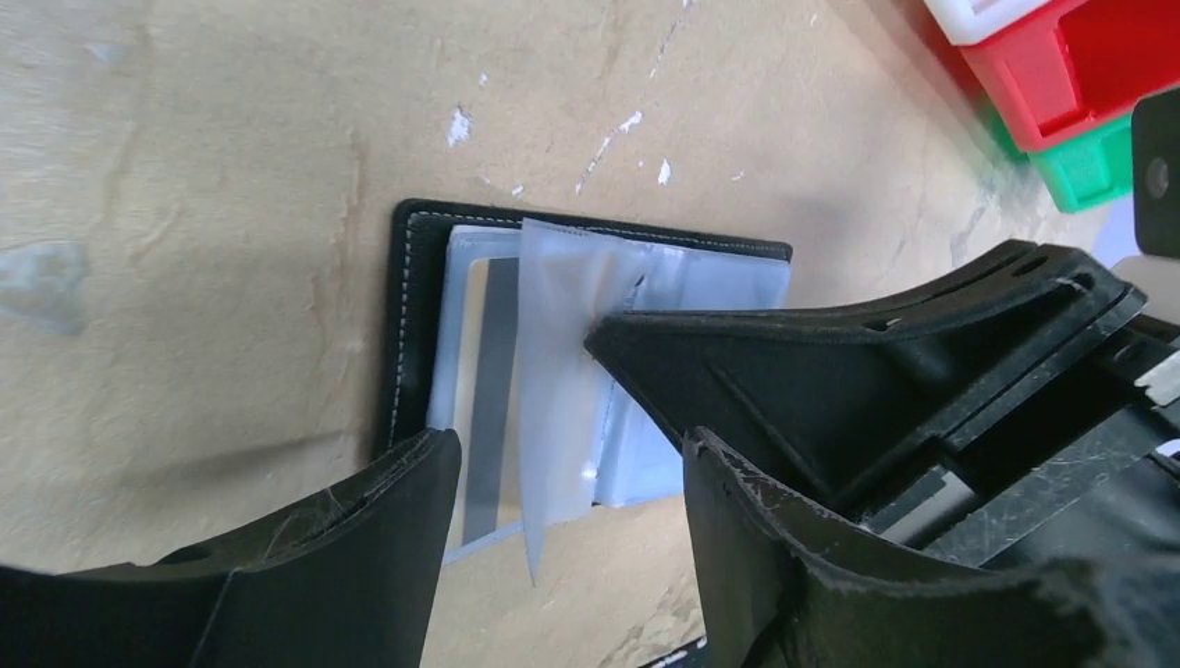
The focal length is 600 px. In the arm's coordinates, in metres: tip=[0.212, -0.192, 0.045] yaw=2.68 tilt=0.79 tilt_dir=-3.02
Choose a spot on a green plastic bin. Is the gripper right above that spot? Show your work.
Green plastic bin: at (1083, 167)
Going straight down, the gripper lands at: (499, 391)
Error right in the image ≈ 0.357 m
Error up in the image ≈ 0.035 m
Image right, in the arm's axes = (cos(yaw), sin(yaw)) = (cos(2.68), sin(2.68)) = (-0.895, 0.445)
Image up, in the arm's axes = (-sin(yaw), cos(yaw)) = (-0.445, -0.895)
Move = error right × image right + error up × image up = 0.357 × (-0.895, 0.445) + 0.035 × (-0.445, -0.895) = (-0.335, 0.128) m
Target = tip + move = (0.212, -0.192) + (-0.335, 0.128) = (-0.123, -0.064) m
Distance to move = √((-0.335)² + 0.128²) = 0.359 m
Lined up (within 0.02 m)? 0.359 ≥ 0.02, so no
